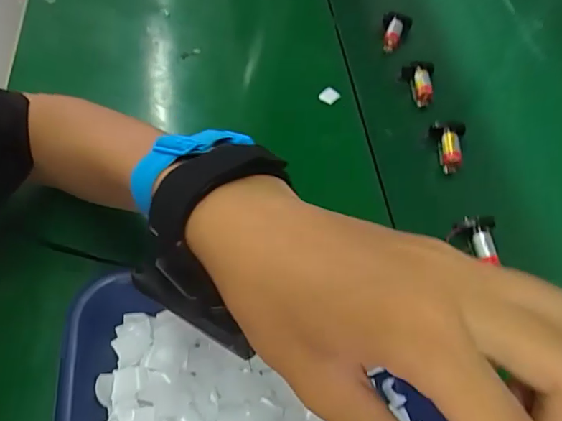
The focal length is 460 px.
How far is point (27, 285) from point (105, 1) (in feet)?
1.108

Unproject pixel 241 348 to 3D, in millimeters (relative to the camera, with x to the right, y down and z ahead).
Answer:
(-18, 61, 203)

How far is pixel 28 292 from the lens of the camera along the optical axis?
33.8 cm

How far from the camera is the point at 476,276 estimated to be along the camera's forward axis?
149 mm

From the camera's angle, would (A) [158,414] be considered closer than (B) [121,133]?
No

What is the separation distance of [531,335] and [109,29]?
0.500 m

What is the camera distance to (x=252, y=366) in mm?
317

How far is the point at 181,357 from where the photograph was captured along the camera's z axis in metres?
0.313

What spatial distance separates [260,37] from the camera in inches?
21.93

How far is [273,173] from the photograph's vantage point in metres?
0.204

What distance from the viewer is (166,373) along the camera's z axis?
0.306m

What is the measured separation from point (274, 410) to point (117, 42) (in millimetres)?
398

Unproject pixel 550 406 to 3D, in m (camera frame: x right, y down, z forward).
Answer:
(0.083, 0.060, 0.143)

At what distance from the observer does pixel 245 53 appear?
54.5 cm

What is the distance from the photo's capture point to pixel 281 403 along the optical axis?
303 millimetres

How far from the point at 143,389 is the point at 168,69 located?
311 millimetres

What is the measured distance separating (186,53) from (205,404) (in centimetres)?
34.5

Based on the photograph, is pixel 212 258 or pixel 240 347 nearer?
pixel 212 258

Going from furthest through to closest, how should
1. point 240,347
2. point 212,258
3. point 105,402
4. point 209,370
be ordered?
1. point 209,370
2. point 105,402
3. point 240,347
4. point 212,258

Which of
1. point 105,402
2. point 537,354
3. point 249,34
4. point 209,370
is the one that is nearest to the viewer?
point 537,354

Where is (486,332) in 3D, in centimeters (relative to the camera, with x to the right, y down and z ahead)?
(6.2, 3.7, 14.2)

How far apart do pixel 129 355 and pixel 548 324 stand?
25.6 cm

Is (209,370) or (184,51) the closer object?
(209,370)
